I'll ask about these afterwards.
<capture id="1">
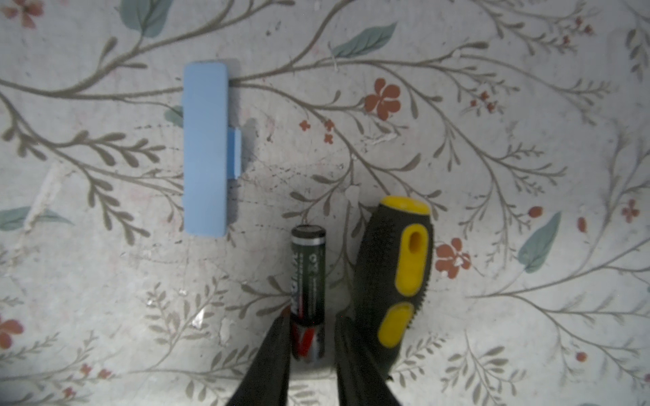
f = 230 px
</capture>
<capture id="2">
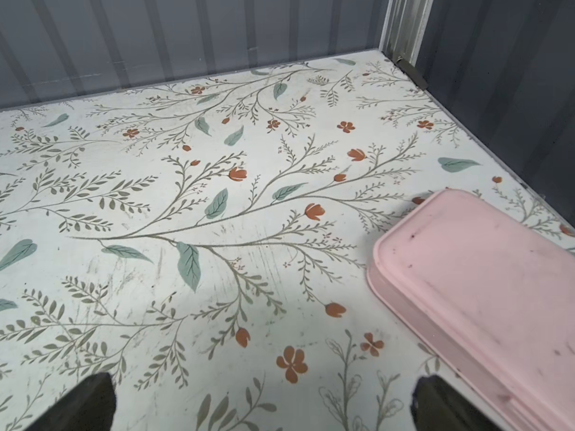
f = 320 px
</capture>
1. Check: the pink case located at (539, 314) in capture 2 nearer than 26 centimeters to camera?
yes
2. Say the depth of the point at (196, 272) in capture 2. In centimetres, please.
21.3 centimeters
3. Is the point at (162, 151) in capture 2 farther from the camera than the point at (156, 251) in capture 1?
yes
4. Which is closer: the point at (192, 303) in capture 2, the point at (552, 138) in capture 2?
the point at (192, 303) in capture 2
